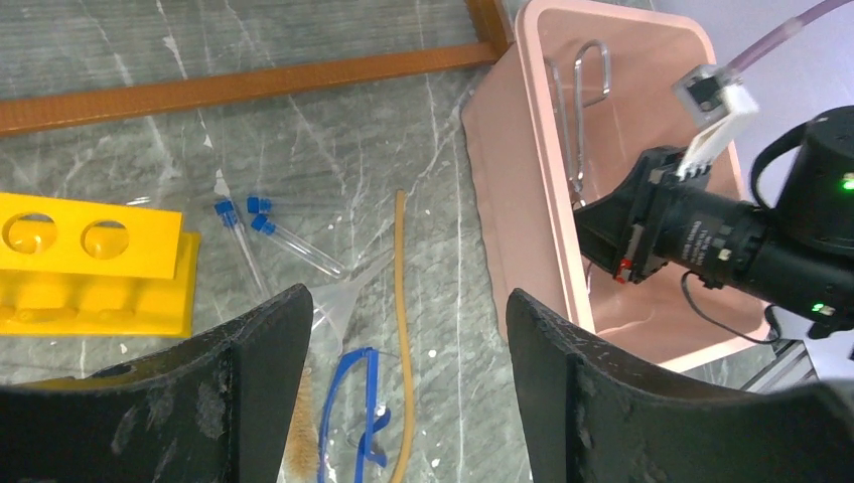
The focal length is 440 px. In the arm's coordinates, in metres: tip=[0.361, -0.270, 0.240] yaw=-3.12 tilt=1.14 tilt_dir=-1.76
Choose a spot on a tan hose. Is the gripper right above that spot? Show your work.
Tan hose: at (399, 220)
Going straight down, the gripper lands at: (304, 317)
Gap right in the image ≈ 0.079 m
Gap up in the image ≈ 0.088 m
Image right, in the arm's axes = (cos(yaw), sin(yaw)) = (cos(-3.12), sin(-3.12)) = (-1.000, -0.022)
Image up, in the arm's axes = (-sin(yaw), cos(yaw)) = (0.022, -1.000)
Move = gap right × image right + gap up × image up = 0.079 × (-1.000, -0.022) + 0.088 × (0.022, -1.000) = (-0.077, -0.090) m
New position = tip + move = (0.361, -0.270) + (-0.077, -0.090) = (0.284, -0.360) m
Distance to move = √((-0.077)² + (-0.090)²) = 0.118 m
Lined up (within 0.02 m)? 0.118 ≥ 0.02, so no
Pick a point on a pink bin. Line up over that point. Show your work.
Pink bin: at (638, 316)
Going straight down, the gripper lands at: (304, 317)
Gap right in the image ≈ 0.342 m
Gap up in the image ≈ 0.008 m
Image right, in the arm's axes = (cos(yaw), sin(yaw)) = (cos(-3.12), sin(-3.12)) = (-1.000, -0.022)
Image up, in the arm's axes = (-sin(yaw), cos(yaw)) = (0.022, -1.000)
Move = gap right × image right + gap up × image up = 0.342 × (-1.000, -0.022) + 0.008 × (0.022, -1.000) = (-0.342, -0.016) m
New position = tip + move = (0.361, -0.270) + (-0.342, -0.016) = (0.019, -0.286) m
Distance to move = √((-0.342)² + (-0.016)²) = 0.342 m
Lined up already (within 0.02 m)? 0.342 ≥ 0.02, so no
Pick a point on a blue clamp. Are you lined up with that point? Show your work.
Blue clamp: at (366, 352)
Going straight down, the gripper lands at: (304, 317)
Gap right in the image ≈ 0.042 m
Gap up in the image ≈ -0.027 m
Image right, in the arm's axes = (cos(yaw), sin(yaw)) = (cos(-3.12), sin(-3.12)) = (-1.000, -0.022)
Image up, in the arm's axes = (-sin(yaw), cos(yaw)) = (0.022, -1.000)
Move = gap right × image right + gap up × image up = 0.042 × (-1.000, -0.022) + (-0.027) × (0.022, -1.000) = (-0.043, 0.026) m
New position = tip + move = (0.361, -0.270) + (-0.043, 0.026) = (0.318, -0.244) m
Distance to move = √((-0.043)² + 0.026²) = 0.050 m
Lined up (within 0.02 m)? 0.050 ≥ 0.02, so no
